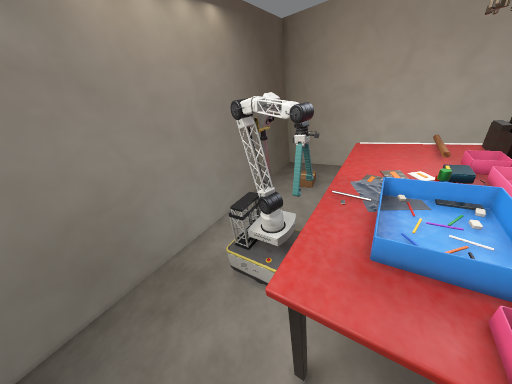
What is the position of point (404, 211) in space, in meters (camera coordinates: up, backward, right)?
(-0.107, -1.034, 0.812)

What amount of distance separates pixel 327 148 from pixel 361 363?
3339mm

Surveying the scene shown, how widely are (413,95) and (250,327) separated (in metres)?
3.61

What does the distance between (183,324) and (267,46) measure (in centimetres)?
372.2

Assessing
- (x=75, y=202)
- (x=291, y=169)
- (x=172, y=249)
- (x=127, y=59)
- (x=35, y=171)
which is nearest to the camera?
(x=35, y=171)

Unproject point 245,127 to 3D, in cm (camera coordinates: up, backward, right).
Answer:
(43.7, -128.0, -7.1)

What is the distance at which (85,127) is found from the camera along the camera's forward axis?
4.416 ft

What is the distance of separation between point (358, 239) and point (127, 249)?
72.99 inches

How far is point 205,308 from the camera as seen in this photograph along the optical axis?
1.53m

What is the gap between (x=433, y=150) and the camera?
5.781 ft

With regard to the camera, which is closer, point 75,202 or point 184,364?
point 184,364

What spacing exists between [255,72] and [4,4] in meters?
2.40

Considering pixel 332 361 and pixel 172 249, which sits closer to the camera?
pixel 332 361

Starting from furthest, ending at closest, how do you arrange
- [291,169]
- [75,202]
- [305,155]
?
[291,169]
[75,202]
[305,155]

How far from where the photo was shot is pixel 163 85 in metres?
1.75

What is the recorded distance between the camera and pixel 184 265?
1968mm

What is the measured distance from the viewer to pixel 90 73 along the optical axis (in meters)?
1.32

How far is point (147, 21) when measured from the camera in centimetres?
156.7

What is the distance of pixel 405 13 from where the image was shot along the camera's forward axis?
244.9cm

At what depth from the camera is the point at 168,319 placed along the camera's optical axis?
4.880 feet

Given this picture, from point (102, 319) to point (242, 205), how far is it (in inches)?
58.78

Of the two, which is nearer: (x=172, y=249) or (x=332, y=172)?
(x=172, y=249)

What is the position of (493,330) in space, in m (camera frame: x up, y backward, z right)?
(-0.383, -0.523, 0.657)
